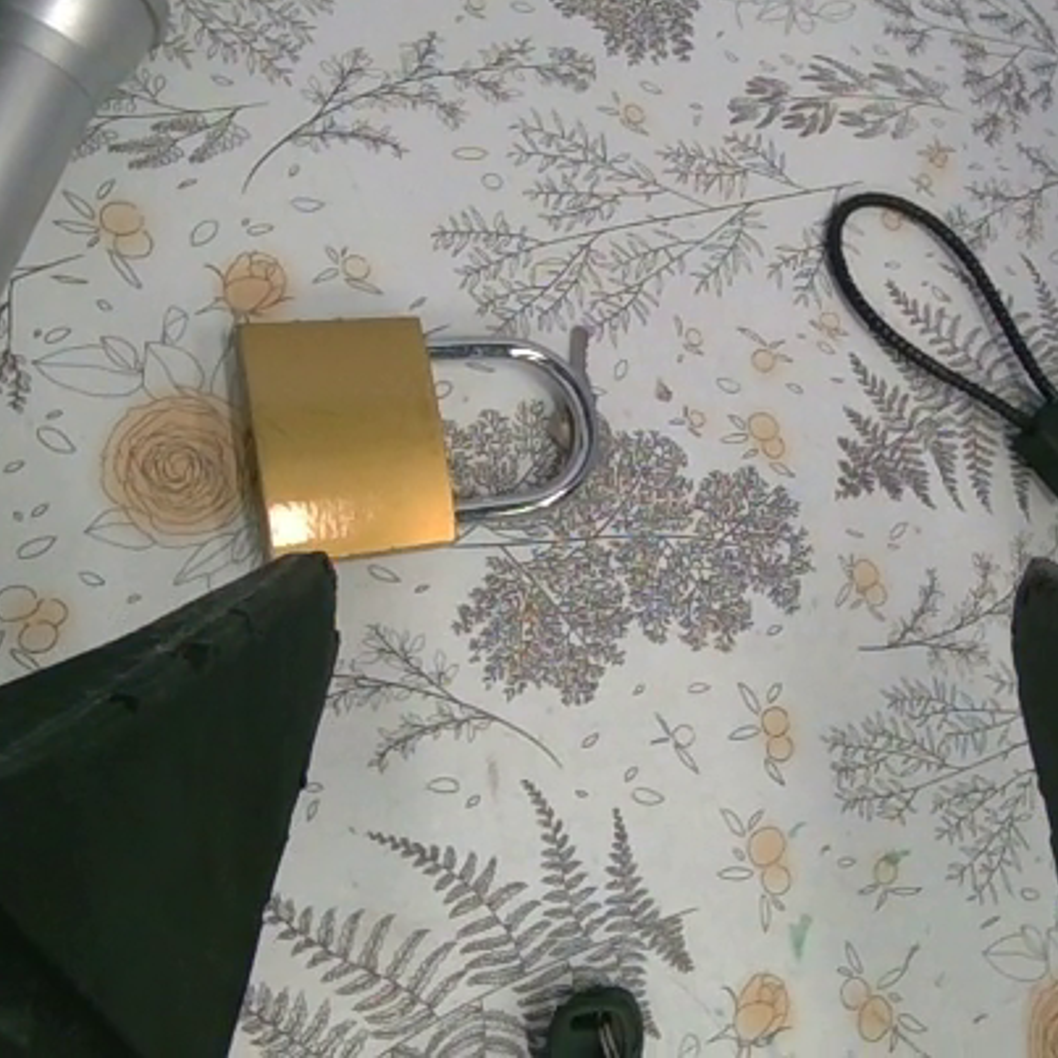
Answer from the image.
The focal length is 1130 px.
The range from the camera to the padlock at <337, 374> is 0.304 m.
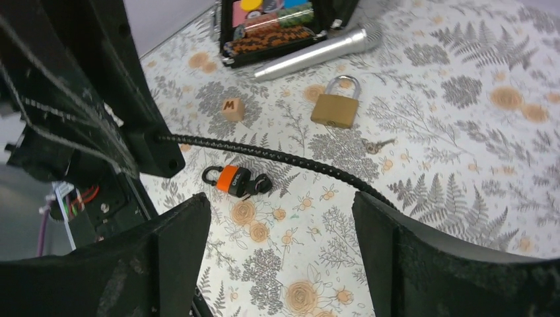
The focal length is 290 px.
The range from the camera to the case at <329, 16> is 0.513 m.
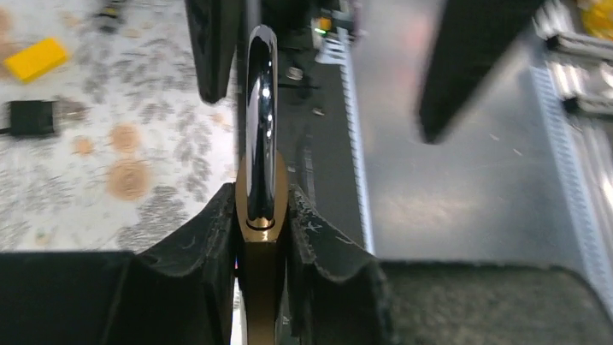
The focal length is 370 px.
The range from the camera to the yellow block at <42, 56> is 0.353 m.
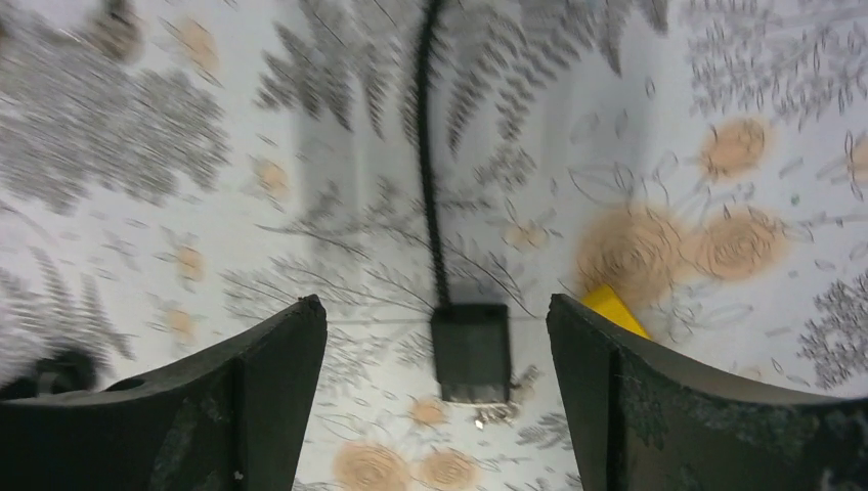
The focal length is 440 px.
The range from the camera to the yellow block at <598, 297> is 0.182 m.
